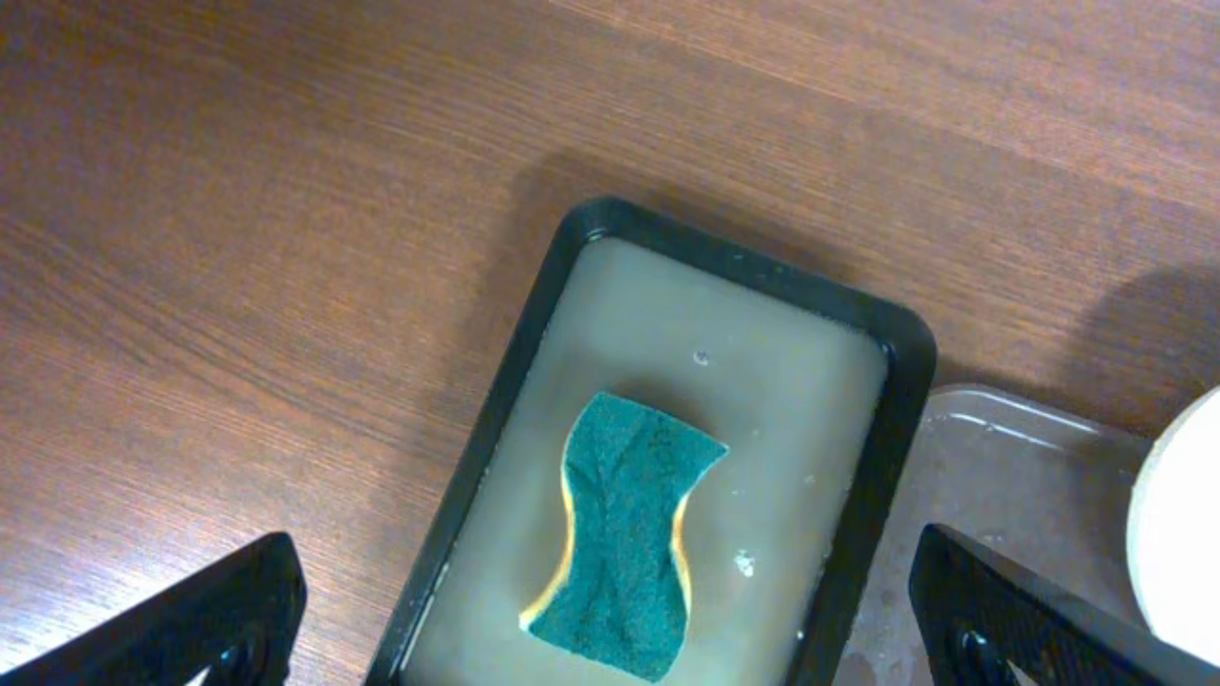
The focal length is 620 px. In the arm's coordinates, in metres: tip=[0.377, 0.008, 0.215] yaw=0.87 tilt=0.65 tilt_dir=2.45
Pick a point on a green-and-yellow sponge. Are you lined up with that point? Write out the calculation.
Green-and-yellow sponge: pixel (612, 606)
Where the gripper would land if lowered straight down: (611, 498)
Gap right in the image ≈ 0.000 m
Gap up in the image ≈ -0.047 m
Image right, in the arm's axes = (cos(yaw), sin(yaw)) = (cos(0.87), sin(0.87)) = (0.645, 0.764)
Image up, in the arm's axes = (-sin(yaw), cos(yaw)) = (-0.764, 0.645)
Move = gap right × image right + gap up × image up = 0.000 × (0.645, 0.764) + (-0.047) × (-0.764, 0.645) = (0.036, -0.030) m
Target = tip + move = (0.377, 0.008) + (0.036, -0.030) = (0.413, -0.022) m
Distance to move = √(0.036² + (-0.030)²) = 0.047 m
Lined up (within 0.02 m)? 0.047 ≥ 0.02, so no
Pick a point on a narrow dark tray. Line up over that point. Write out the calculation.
Narrow dark tray: pixel (603, 218)
Where the gripper would land if lowered straight down: (611, 498)
Gap right in the image ≈ -0.006 m
Gap up in the image ≈ 0.139 m
Image right, in the arm's axes = (cos(yaw), sin(yaw)) = (cos(0.87), sin(0.87)) = (0.645, 0.764)
Image up, in the arm's axes = (-sin(yaw), cos(yaw)) = (-0.764, 0.645)
Move = gap right × image right + gap up × image up = -0.006 × (0.645, 0.764) + 0.139 × (-0.764, 0.645) = (-0.110, 0.085) m
Target = tip + move = (0.377, 0.008) + (-0.110, 0.085) = (0.267, 0.093) m
Distance to move = √((-0.110)² + 0.085²) = 0.139 m
Already lined up (within 0.02 m)? 0.139 ≥ 0.02, so no
